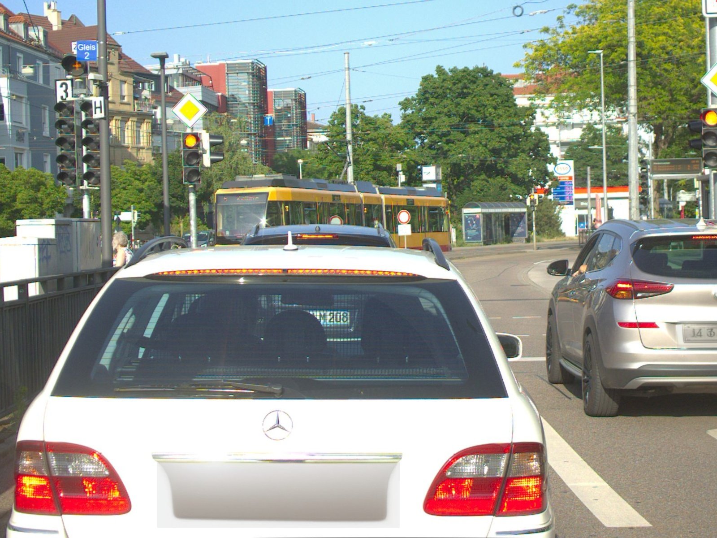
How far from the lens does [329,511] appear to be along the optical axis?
451 cm

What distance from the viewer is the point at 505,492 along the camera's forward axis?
4.51m

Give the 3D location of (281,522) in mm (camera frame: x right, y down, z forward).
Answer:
(-232, 758, 4623)

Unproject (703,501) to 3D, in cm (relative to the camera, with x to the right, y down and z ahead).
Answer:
(200, 134, 889)

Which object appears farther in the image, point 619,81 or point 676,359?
point 619,81

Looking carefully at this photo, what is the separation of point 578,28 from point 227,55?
4953 cm

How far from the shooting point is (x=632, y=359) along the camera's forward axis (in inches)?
470

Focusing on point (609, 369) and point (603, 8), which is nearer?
point (609, 369)

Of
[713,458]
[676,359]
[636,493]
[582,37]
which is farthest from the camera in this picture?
[582,37]

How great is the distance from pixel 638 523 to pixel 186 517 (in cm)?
442

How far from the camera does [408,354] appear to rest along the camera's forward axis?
4.46 m

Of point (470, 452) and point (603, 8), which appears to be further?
point (603, 8)

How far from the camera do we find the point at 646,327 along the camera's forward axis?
11.9 meters

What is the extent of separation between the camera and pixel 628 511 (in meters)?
8.48

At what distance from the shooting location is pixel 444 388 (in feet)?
15.0

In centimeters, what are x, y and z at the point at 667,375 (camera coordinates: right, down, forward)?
(239, 81, 1183)

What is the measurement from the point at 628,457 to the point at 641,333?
1718 mm

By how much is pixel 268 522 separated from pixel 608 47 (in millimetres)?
66190

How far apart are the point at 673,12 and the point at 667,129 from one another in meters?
7.68

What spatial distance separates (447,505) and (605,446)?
6.84 m

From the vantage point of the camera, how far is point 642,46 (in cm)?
6774

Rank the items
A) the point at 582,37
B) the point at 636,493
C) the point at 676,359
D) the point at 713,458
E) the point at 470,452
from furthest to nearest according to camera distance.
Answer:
1. the point at 582,37
2. the point at 676,359
3. the point at 713,458
4. the point at 636,493
5. the point at 470,452

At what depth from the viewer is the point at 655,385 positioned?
38.9 ft
